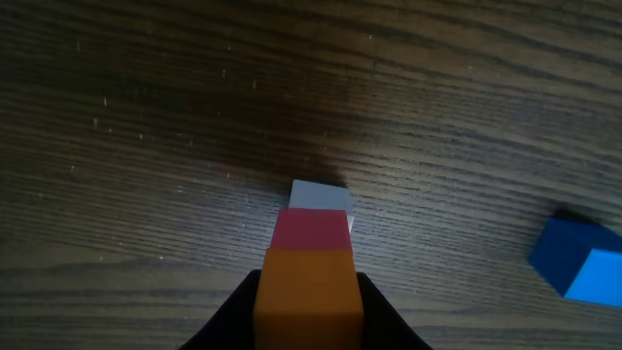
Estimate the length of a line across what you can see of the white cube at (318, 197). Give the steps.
Actual size ≈ 2.8 cm
Opposite edges: (292, 188), (352, 210)
Size in pixels = √((352 - 292)² + (210 - 188)²) = 64 px
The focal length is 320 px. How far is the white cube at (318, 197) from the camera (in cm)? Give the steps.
Depth = focal length × actual size / size in pixels = 320 × 2.8 / 64 = 14.0 cm
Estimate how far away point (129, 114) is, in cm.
13.6
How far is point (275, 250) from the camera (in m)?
0.091
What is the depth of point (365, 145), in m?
0.137
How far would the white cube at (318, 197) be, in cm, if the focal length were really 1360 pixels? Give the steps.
Depth = focal length × actual size / size in pixels = 1360 × 2.8 / 64 = 59.5 cm
